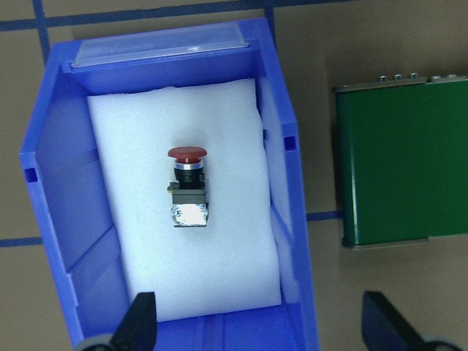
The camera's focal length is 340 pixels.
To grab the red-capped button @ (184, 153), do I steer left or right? Left, I think.
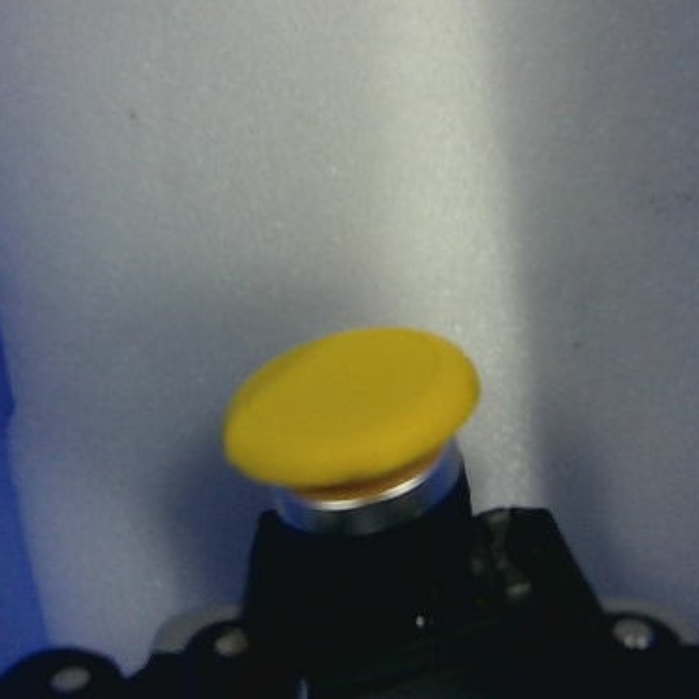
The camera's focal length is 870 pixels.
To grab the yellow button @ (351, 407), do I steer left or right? Left, I think.
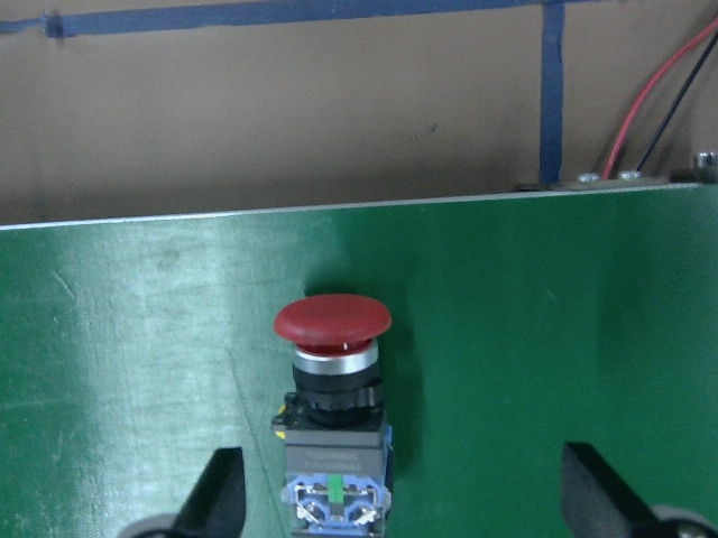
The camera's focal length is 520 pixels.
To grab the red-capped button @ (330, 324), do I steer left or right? Left, I think.
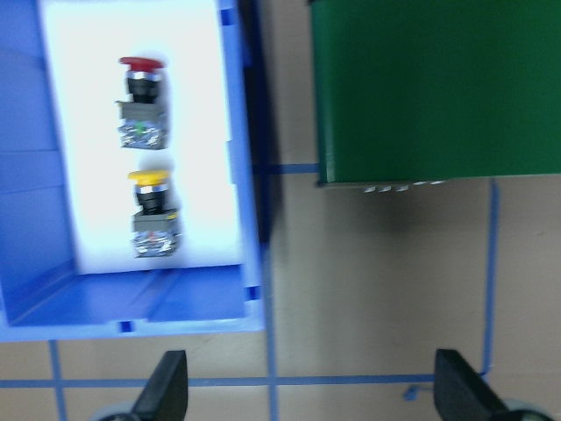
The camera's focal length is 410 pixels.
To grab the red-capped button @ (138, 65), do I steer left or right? Left, I think.
